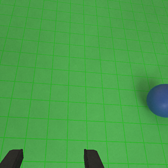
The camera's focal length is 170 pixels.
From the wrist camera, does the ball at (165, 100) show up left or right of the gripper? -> From what I can see, right.
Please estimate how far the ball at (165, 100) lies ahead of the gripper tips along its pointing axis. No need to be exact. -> About 8 cm, forward only.
